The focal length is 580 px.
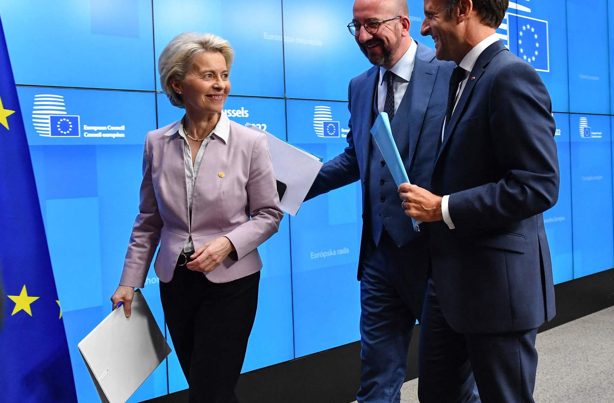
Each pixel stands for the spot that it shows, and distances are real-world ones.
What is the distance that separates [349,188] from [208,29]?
1359 millimetres

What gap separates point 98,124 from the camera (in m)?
2.64

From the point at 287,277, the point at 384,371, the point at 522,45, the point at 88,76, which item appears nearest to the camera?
the point at 384,371

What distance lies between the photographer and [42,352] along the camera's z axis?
202 cm

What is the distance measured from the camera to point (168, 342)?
2.93m

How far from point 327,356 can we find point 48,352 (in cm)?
189

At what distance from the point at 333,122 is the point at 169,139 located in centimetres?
178

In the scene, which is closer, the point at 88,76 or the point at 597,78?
the point at 88,76

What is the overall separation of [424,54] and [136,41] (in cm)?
140

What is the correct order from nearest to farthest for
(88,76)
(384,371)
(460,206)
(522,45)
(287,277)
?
(460,206) < (384,371) < (88,76) < (287,277) < (522,45)

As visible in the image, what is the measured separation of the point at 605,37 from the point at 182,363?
18.6 ft

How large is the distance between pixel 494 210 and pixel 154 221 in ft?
3.98

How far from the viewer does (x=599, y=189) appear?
583 centimetres

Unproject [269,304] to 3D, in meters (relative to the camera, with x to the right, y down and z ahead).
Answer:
(-0.22, 0.59, 3.32)

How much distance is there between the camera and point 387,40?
7.20ft

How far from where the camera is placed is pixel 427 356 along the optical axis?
76.7 inches

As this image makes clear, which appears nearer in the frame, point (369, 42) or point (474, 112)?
point (474, 112)

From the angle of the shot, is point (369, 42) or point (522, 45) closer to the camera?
point (369, 42)

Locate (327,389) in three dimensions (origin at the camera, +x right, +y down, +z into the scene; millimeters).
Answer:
(120, 1134, 3506)

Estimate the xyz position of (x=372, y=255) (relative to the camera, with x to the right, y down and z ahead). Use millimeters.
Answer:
(257, 212, 2261)

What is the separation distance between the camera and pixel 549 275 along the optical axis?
171 centimetres

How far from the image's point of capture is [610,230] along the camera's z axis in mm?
5985

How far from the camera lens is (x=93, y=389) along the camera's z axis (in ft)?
8.68
